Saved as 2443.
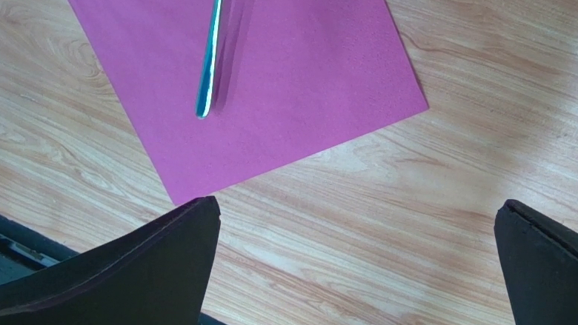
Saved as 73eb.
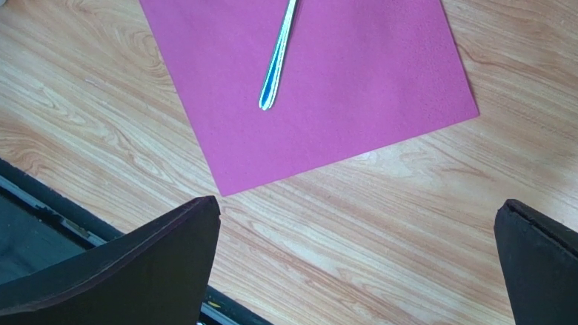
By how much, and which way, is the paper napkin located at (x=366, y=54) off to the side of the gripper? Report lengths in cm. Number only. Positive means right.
+0.7

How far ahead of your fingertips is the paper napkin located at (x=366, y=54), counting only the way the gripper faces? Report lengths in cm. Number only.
15.0

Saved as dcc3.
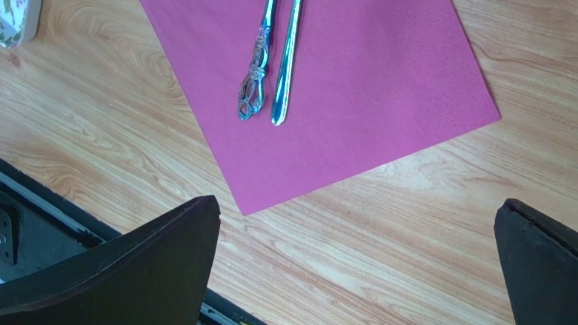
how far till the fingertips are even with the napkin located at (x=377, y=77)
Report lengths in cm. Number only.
12.7

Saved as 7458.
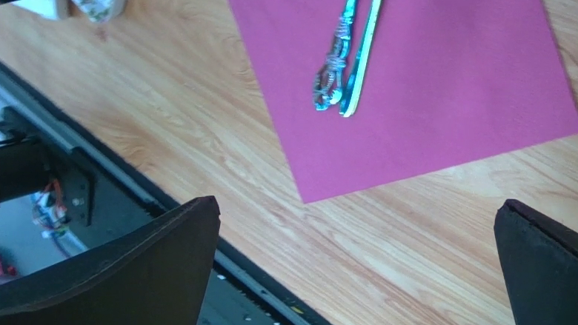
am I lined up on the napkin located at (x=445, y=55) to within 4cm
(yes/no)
no

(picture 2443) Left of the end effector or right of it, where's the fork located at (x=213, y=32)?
left

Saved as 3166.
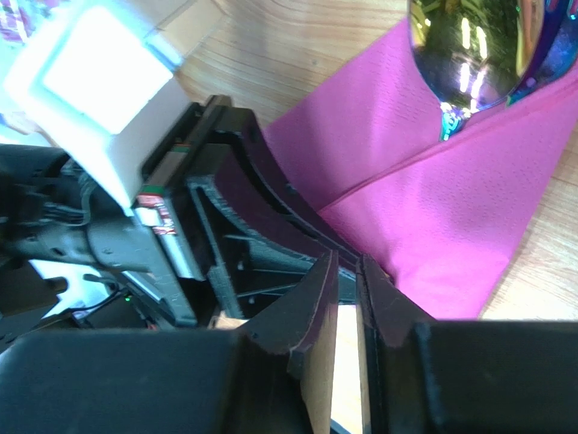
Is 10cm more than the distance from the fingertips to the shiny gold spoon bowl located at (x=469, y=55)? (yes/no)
yes

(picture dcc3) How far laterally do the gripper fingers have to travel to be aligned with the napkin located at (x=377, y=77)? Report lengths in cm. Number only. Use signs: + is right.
+1.2

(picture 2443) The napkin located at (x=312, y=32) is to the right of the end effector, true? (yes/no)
no

